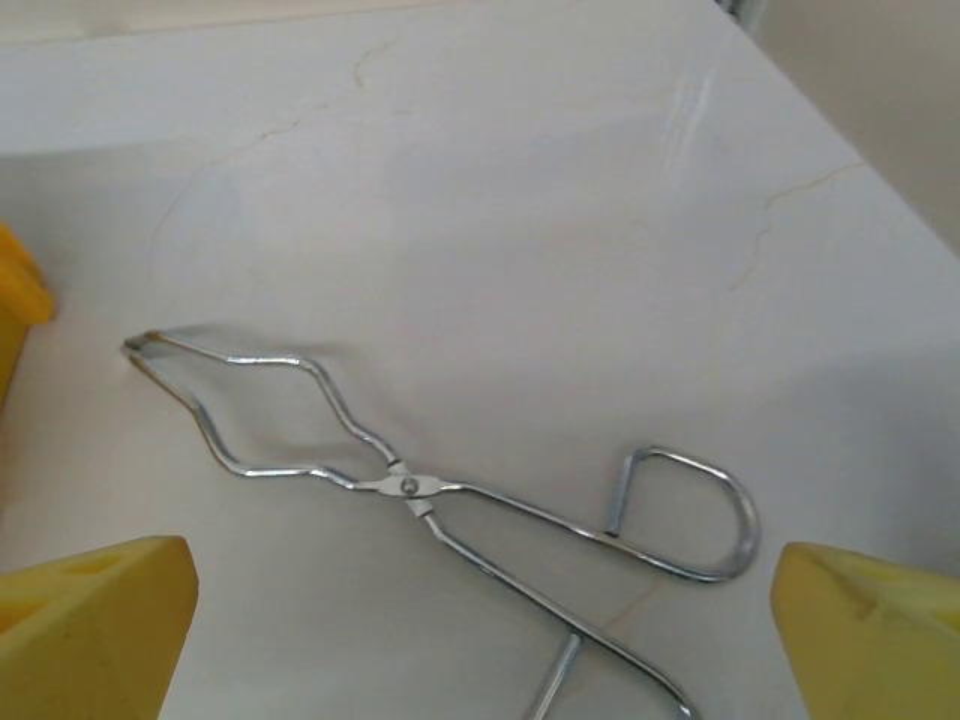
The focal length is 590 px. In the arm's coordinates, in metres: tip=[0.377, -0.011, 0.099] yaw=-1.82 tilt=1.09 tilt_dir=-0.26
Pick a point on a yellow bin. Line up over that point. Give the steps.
Yellow bin: pixel (24, 299)
Where the gripper would land: (476, 660)
Error right in the picture ≈ -0.165 m
Error up in the picture ≈ 0.112 m
Picture right, in the arm's axes = (cos(yaw), sin(yaw)) = (cos(-1.82), sin(-1.82)) = (-0.247, -0.969)
Picture up, in the arm's axes = (-sin(yaw), cos(yaw)) = (0.969, -0.247)
Move = error right * picture right + error up * picture up = -0.165 * (-0.247, -0.969) + 0.112 * (0.969, -0.247) = (0.149, 0.132) m
Goal = tip + move = (0.377, -0.011) + (0.149, 0.132) = (0.526, 0.121) m
Length of the move = sqrt(0.149^2 + 0.132^2) = 0.199 m
Already lined up (within 0.02 m)? 0.199 >= 0.02, so no
